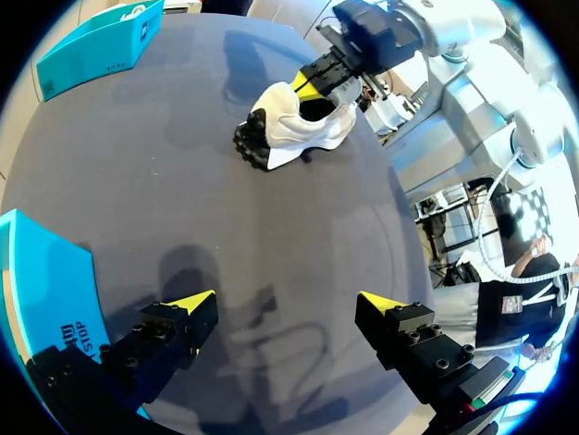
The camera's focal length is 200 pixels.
Between the surface at (388, 244) and the shoe at pixel (300, 128), the object deeper in the scene is the surface at (388, 244).
The surface at (293, 277) lies at roughly 9.8in from the camera.
From the look of it, the surface at (388, 226) is 14.8in from the camera.
The camera's distance to the surface at (372, 236) is greater than its distance to the surface at (231, 294) by 5.3in.
In this image, the depth of the surface at (297, 197) is roughly 11.6in.
The shoe at pixel (300, 128) and the surface at (297, 197) are 4.1in apart.
The surface at (203, 88) appears at a camera distance of 11.4in.
